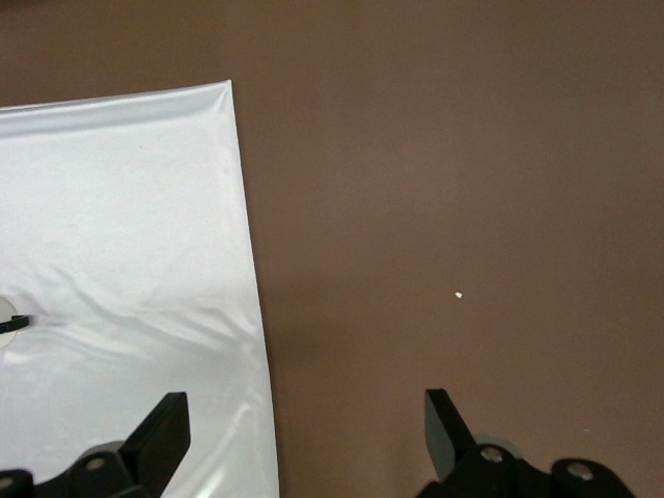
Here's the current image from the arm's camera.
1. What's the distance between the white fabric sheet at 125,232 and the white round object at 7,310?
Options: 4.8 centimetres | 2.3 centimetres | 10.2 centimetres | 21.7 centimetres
21.7 centimetres
